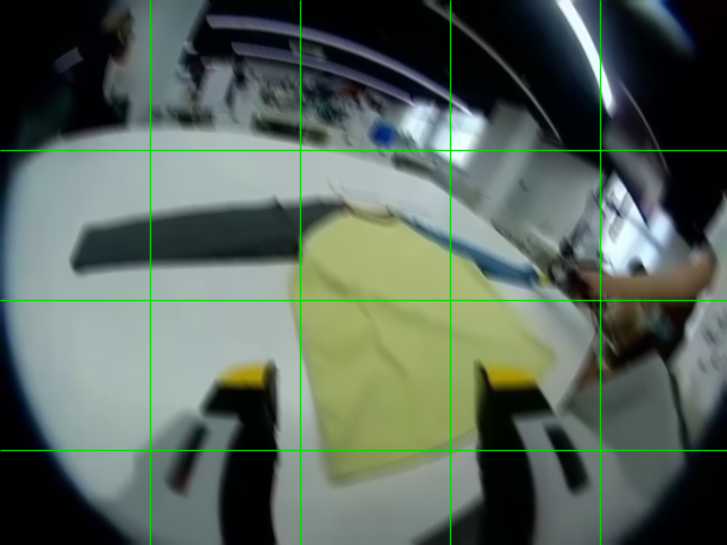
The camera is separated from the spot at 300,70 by 441.9 centimetres.
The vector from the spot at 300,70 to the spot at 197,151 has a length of 637.2 centimetres.
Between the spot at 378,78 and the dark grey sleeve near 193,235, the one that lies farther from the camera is the spot at 378,78.
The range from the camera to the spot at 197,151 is 46.1 centimetres.
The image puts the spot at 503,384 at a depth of 8.5 centimetres.
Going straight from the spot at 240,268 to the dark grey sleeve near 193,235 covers 8.7 centimetres.
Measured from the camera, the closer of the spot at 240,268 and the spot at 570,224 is the spot at 240,268.
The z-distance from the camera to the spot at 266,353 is 16.5 centimetres.
